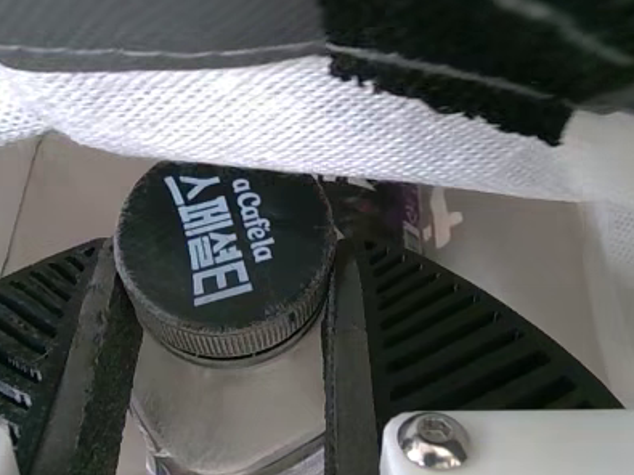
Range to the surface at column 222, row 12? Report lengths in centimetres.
6.2
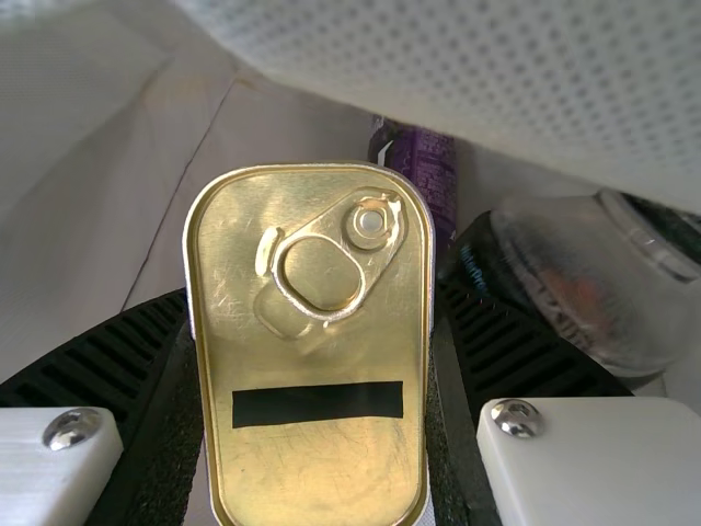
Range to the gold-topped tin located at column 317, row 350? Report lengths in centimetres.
9.8
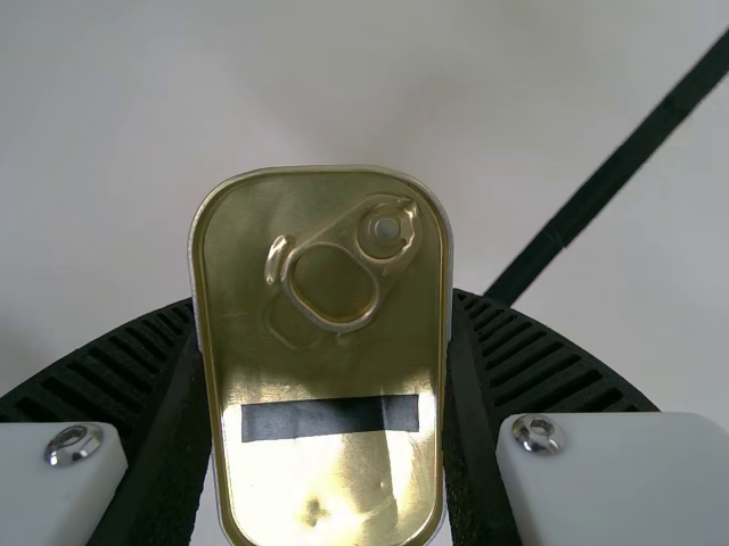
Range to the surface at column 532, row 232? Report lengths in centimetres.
26.5
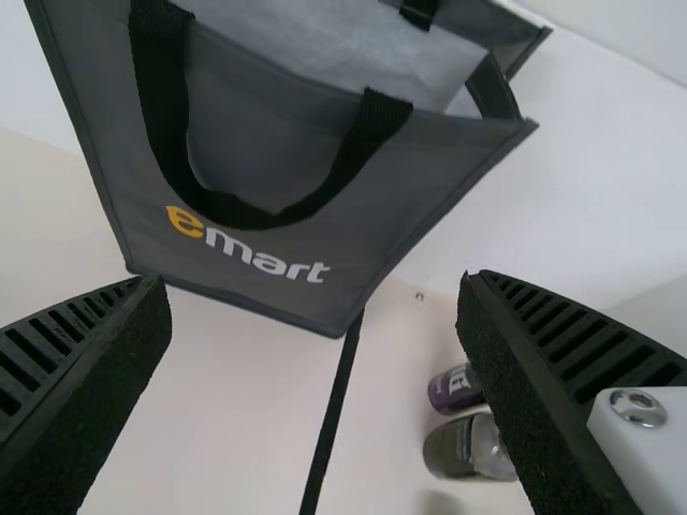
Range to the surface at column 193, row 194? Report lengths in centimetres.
30.4
